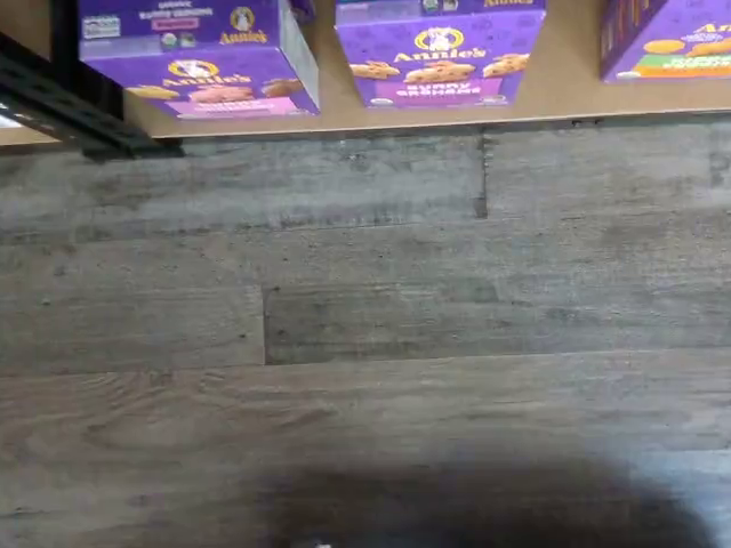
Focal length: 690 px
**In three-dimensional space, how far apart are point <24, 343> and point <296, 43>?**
Roughly 46.0 cm

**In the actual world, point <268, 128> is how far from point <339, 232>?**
Roughly 12.9 cm

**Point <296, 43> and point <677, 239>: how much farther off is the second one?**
Roughly 16.6 cm

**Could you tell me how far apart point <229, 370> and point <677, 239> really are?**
Roughly 48.0 cm

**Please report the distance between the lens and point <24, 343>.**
Roughly 75.0 cm

